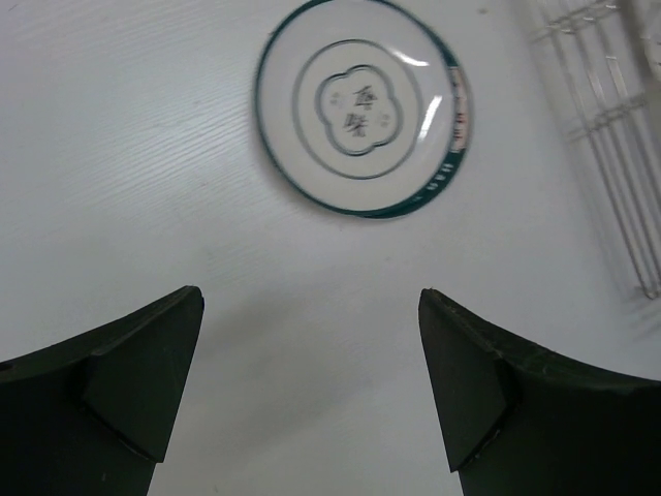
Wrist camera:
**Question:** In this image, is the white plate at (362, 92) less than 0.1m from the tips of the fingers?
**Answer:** no

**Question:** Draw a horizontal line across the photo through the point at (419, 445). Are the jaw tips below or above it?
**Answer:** above

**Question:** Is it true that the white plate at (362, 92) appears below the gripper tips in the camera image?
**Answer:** no

